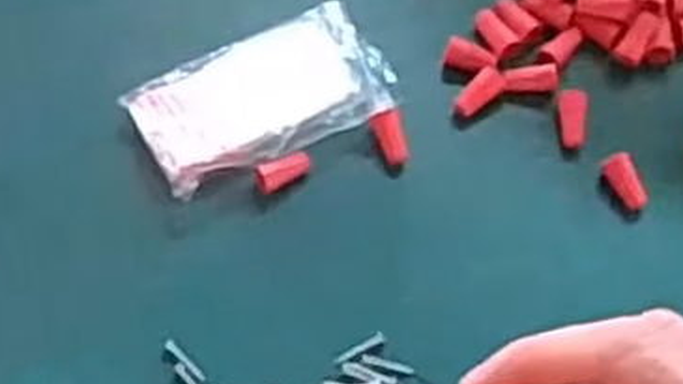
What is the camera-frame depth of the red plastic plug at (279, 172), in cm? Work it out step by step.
Edges: (253, 184), (311, 166)
Real size parallel to the image plane: about 2.5 cm
Apparent size = sqrt((311 - 253)^2 + (184 - 166)^2) = 61 px
Focal length: about 1290 px
Depth = focal length * real size / apparent size = 1290 * 2.5 / 61 = 52.9 cm
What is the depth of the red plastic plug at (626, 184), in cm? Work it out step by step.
Edges: (609, 156), (637, 215)
Real size parallel to the image plane: about 2.7 cm
Apparent size = sqrt((637 - 609)^2 + (215 - 156)^2) = 65 px
Depth = focal length * real size / apparent size = 1290 * 2.7 / 65 = 53.6 cm
